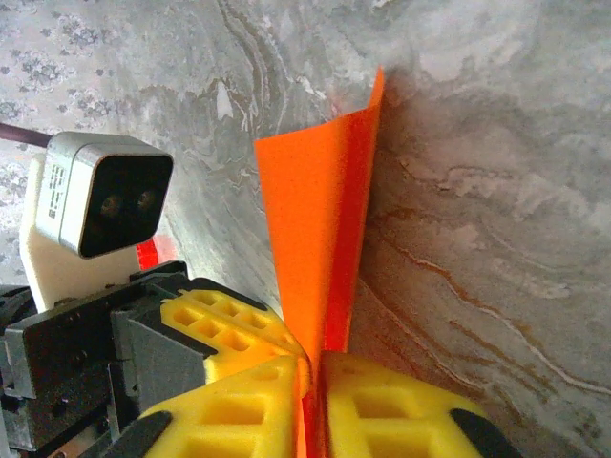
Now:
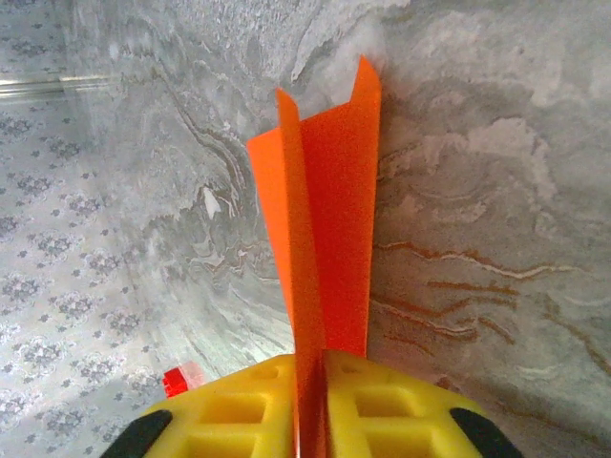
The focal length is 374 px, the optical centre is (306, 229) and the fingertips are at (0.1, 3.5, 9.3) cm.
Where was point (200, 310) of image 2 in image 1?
[184, 201]
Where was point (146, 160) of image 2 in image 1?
[158, 14]
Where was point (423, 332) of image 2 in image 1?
[422, 358]
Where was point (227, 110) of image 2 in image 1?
[272, 2]
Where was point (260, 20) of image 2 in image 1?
out of view
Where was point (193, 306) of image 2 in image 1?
[178, 193]
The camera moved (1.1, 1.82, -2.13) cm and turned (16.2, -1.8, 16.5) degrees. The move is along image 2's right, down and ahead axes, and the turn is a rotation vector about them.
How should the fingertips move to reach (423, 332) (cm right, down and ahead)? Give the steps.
Match in image 1: (422, 358)
Lens distortion: small
Without the rotation = (422, 358) rotated by (-16.2, 1.8, -16.5) degrees = (506, 445)
Shift in y = 445 − 332 = 113 px
Pixels from centre = 445 − 229 = 216 px
Depth = (focal length × move down − pixels from centre × move ahead) ÷ shift = (374 × 1.82 − 216 × (-2.13)) ÷ 113 = (680.68 − (-460.08)) ÷ 113 = 1140.76 ÷ 113 = 10.1 cm
Right of the camera = (x − centre x) × depth ÷ focal length = (423 − 306) × 10.1 ÷ 374 = 3.2 cm
Down from the camera = (y − centre y) × depth ÷ focal length = (332 − 229) × 10.1 ÷ 374 = 2.8 cm
Offset = (right, down, depth) − fingertips = (3.2, 2.8, 10.1) − (0.1, 3.5, 9.3) = (3.1, -0.7, 0.8) cm
Between the fingers? maybe
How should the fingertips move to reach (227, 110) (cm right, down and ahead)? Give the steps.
Match in image 1: (272, 2)
Lens distortion: small
Without the rotation = (272, 2) rotated by (-16.2, 1.8, -16.5) degrees = (245, 142)
Shift in y = 142 − 110 = 32 px
Pixels from centre = 142 − 229 = -87 px
Depth = (focal length × move down − pixels from centre × move ahead) ÷ shift = (374 × 1.82 − (-87) × (-2.13)) ÷ 32 = (680.68 − 185.31) ÷ 32 = 495.37 ÷ 32 = 15.5 cm
Right of the camera = (x − centre x) × depth ÷ focal length = (227 − 306) × 15.5 ÷ 374 = -3.3 cm
Down from the camera = (y − centre y) × depth ÷ focal length = (110 − 229) × 15.5 ÷ 374 = -4.9 cm
Offset = (right, down, depth) − fingertips = (-3.3, -4.9, 15.5) − (0.1, 3.5, 9.3) = (-3.4, -8.4, 6.2) cm
Between the fingers? no
